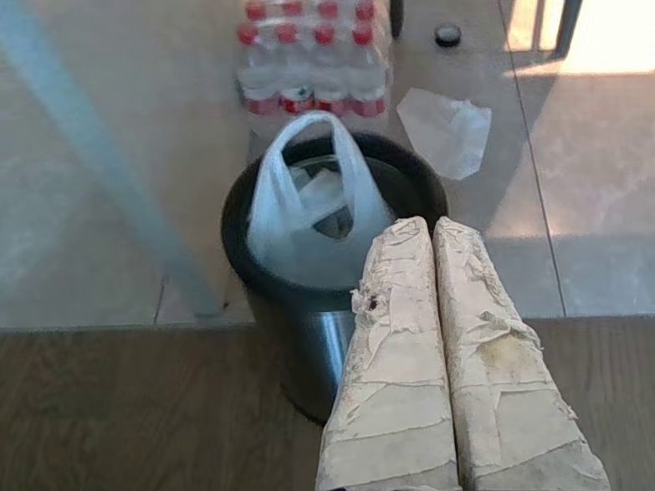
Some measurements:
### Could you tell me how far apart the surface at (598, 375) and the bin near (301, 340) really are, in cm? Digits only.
46.4

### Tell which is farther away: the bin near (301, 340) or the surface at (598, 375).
surface at (598, 375)

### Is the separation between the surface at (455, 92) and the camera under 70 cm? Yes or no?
No

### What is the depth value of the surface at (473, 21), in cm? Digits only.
118.6

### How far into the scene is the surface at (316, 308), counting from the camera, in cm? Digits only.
44.7

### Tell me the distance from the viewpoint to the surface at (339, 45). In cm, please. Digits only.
86.9

